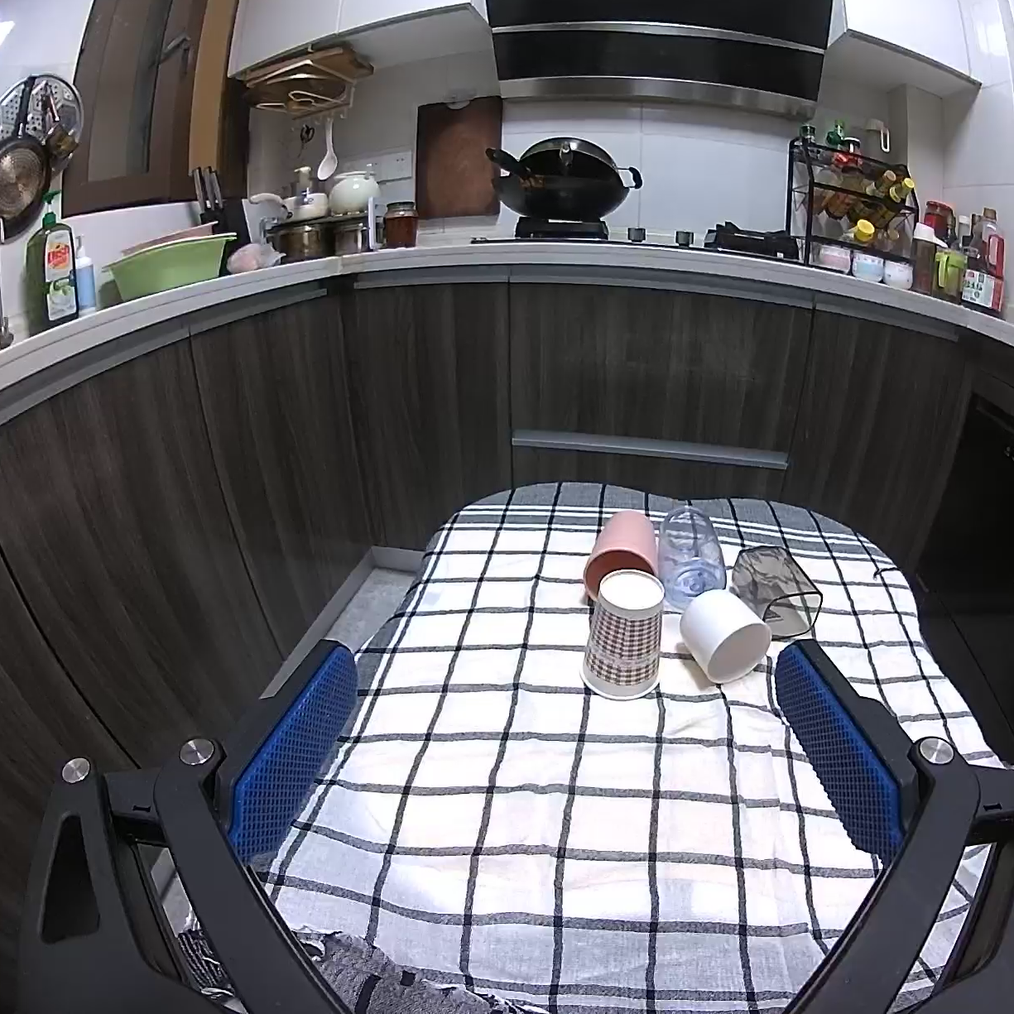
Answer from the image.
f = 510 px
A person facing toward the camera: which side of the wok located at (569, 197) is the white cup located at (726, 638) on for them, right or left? left
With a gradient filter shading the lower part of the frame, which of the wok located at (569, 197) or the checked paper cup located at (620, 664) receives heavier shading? the checked paper cup
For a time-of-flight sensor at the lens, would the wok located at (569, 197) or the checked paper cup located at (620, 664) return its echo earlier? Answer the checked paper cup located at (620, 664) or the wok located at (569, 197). the checked paper cup
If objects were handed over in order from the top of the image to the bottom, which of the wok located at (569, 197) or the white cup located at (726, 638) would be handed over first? the wok
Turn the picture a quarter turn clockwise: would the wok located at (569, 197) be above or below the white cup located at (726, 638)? above
